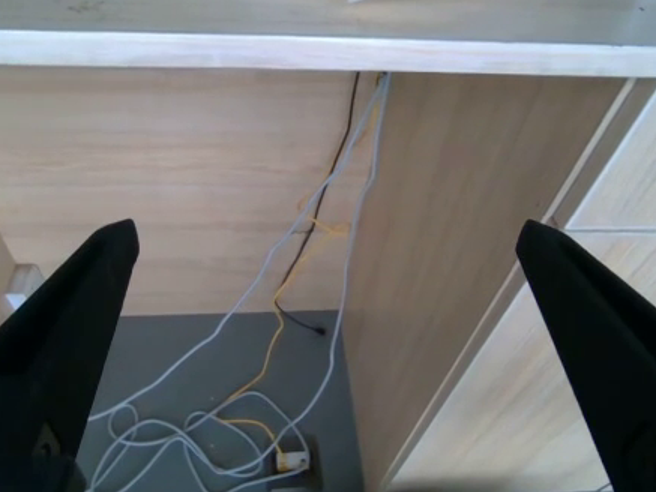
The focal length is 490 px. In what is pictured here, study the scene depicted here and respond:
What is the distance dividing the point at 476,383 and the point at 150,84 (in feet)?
2.141

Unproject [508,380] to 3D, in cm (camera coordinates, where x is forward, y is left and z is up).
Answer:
(58.1, -20.3, -15.2)

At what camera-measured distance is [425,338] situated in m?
0.687

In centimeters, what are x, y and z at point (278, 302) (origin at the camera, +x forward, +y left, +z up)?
(123.9, 12.2, -14.0)

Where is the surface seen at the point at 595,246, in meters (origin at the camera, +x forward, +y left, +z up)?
(0.407, -0.208, -0.001)

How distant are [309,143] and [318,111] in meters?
0.066

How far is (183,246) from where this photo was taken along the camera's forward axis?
107.2cm

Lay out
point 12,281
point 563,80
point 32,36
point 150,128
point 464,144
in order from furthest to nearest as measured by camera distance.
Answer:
point 12,281
point 150,128
point 464,144
point 563,80
point 32,36

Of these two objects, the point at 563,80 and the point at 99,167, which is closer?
the point at 563,80

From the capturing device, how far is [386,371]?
2.870 ft

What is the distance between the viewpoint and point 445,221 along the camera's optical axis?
621 millimetres

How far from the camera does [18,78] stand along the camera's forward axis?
78.2 centimetres

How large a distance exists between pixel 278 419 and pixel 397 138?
664 millimetres

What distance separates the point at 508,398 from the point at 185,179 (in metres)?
0.660

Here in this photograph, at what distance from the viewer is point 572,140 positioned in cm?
38.2

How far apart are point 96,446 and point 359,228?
721 mm

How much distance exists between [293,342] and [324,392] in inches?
5.63

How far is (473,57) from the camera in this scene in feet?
0.864

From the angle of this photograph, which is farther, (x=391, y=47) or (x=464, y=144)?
(x=464, y=144)

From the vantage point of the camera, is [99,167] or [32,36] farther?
[99,167]

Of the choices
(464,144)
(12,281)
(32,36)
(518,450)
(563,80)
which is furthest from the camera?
(12,281)

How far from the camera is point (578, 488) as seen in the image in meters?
0.952

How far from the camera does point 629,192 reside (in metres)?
0.363
